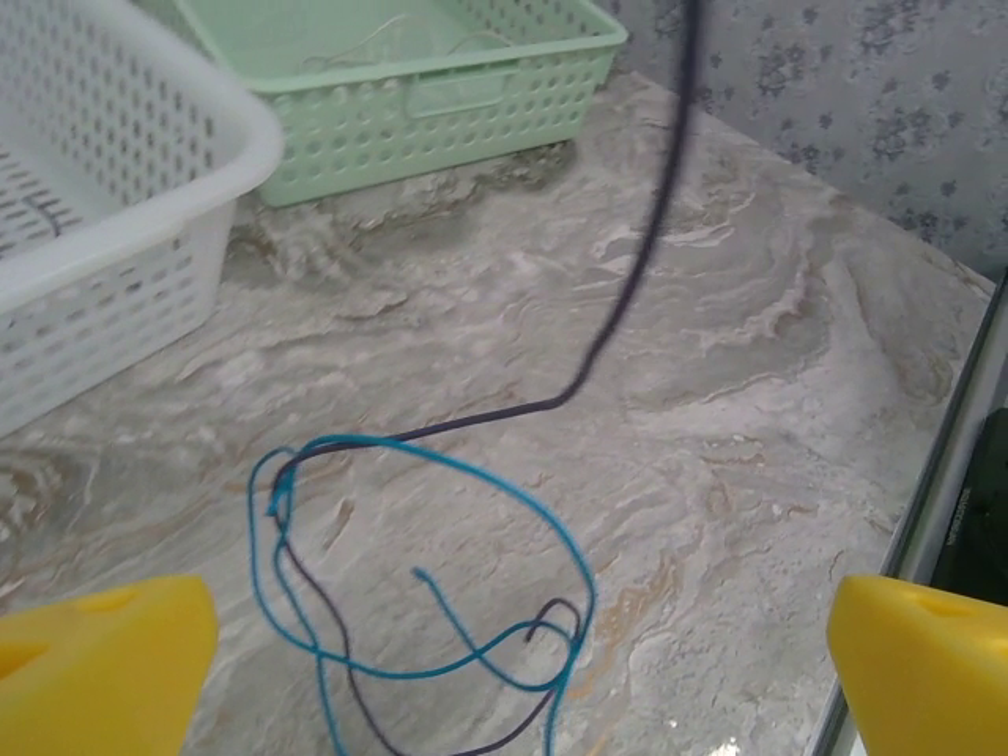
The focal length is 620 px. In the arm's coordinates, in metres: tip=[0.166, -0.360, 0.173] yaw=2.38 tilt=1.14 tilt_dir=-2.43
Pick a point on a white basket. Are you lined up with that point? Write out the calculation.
White basket: pixel (134, 142)
Going straight down, the gripper lands: below the image
Gap right in the image ≈ -0.164 m
Gap up in the image ≈ 0.232 m
Image right, in the arm's axes = (cos(yaw), sin(yaw)) = (cos(2.38), sin(2.38)) = (-0.724, 0.690)
Image up, in the arm's axes = (-sin(yaw), cos(yaw)) = (-0.690, -0.724)
Move = gap right × image right + gap up × image up = -0.164 × (-0.724, 0.690) + 0.232 × (-0.690, -0.724) = (-0.041, -0.281) m
New position = tip + move = (0.166, -0.360) + (-0.041, -0.281) = (0.125, -0.641) m
Length of the move = √((-0.041)² + (-0.281)²) = 0.284 m
Lined up (within 0.02 m)? 0.284 ≥ 0.02, so no
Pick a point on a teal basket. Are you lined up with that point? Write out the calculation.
Teal basket: pixel (386, 90)
Going straight down, the gripper lands: below the image
Gap right in the image ≈ -0.056 m
Gap up in the image ≈ 0.292 m
Image right, in the arm's axes = (cos(yaw), sin(yaw)) = (cos(2.38), sin(2.38)) = (-0.724, 0.690)
Image up, in the arm's axes = (-sin(yaw), cos(yaw)) = (-0.690, -0.724)
Move = gap right × image right + gap up × image up = -0.056 × (-0.724, 0.690) + 0.292 × (-0.690, -0.724) = (-0.161, -0.250) m
New position = tip + move = (0.166, -0.360) + (-0.161, -0.250) = (0.005, -0.610) m
Length of the move = √((-0.161)² + (-0.250)²) = 0.297 m
Lined up (within 0.02 m)? 0.297 ≥ 0.02, so no
